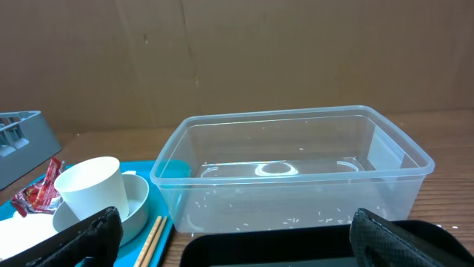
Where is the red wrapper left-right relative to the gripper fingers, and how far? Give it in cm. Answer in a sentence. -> Compared with the fingertips, the red wrapper sits off to the side by 30.4 centimeters to the left.
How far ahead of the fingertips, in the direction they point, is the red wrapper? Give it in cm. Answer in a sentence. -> Projected onto the approach axis, the distance from the fingertips to the red wrapper comes to 21.7 centimeters.
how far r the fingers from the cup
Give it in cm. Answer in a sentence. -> The gap from the gripper tips to the cup is around 25.6 centimeters.
